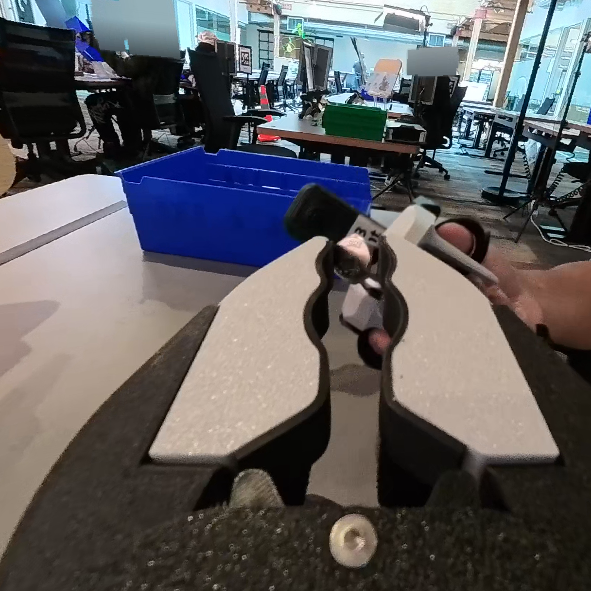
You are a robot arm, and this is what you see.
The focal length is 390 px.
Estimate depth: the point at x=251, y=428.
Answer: 7.1 cm.
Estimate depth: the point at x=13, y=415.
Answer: 31.0 cm.
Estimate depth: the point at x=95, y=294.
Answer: 45.0 cm.
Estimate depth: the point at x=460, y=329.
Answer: 8.3 cm.
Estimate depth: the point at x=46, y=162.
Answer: 310.3 cm.
